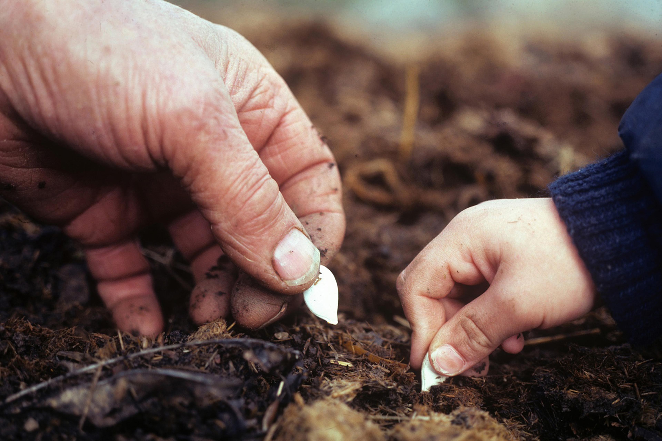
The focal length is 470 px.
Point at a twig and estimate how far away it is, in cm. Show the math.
Position in the image: (410, 112)
Opposite edges: (405, 162), (414, 64)
Apparent size = √((414 − 405)² + (162 − 64)²) = 98 px
Real size ≈ 4.5 cm
Depth = focal length × real size ÷ apparent size = 470 × 4.5 ÷ 98 = 21.6 cm
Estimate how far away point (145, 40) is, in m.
0.08
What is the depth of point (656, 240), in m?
0.09
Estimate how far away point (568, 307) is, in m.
0.09
